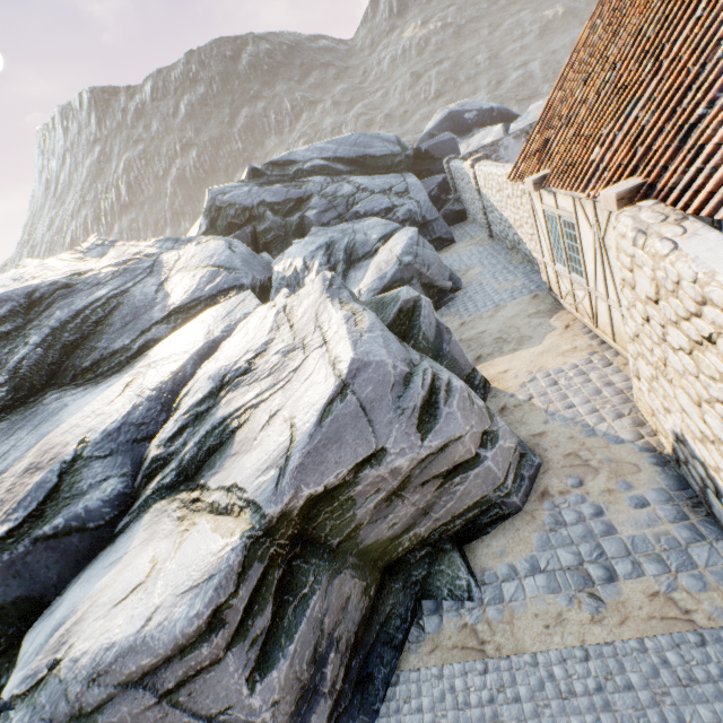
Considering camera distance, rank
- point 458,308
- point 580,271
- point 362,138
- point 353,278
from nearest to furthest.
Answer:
1. point 580,271
2. point 458,308
3. point 353,278
4. point 362,138

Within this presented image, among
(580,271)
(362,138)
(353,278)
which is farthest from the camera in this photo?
(362,138)

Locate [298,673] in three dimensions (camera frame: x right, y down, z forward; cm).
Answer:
(-61, 302, 349)

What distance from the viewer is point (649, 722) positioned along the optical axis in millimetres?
3053

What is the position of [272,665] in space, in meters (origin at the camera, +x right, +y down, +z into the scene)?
(-0.81, 2.79, 3.31)

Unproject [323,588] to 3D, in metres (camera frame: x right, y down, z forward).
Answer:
(-0.40, 2.41, 3.84)

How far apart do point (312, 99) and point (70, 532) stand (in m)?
92.0

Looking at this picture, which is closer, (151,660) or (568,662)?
(151,660)

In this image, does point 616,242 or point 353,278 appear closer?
point 616,242

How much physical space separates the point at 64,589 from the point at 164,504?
203cm

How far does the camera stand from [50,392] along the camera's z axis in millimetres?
9156

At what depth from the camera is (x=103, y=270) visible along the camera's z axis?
12758 millimetres

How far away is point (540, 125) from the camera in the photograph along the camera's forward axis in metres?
8.27

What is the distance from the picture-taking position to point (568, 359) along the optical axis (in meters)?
7.16

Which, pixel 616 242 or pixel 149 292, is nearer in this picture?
pixel 616 242

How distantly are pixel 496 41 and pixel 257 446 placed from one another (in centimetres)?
8423

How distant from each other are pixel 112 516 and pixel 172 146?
316ft

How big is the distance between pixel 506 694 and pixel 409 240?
11.1 metres

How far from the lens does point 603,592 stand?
3904mm

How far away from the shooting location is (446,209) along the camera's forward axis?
19.8m

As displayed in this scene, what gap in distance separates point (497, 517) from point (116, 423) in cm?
662

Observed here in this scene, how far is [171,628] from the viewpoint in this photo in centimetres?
311

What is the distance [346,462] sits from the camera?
12.5 ft
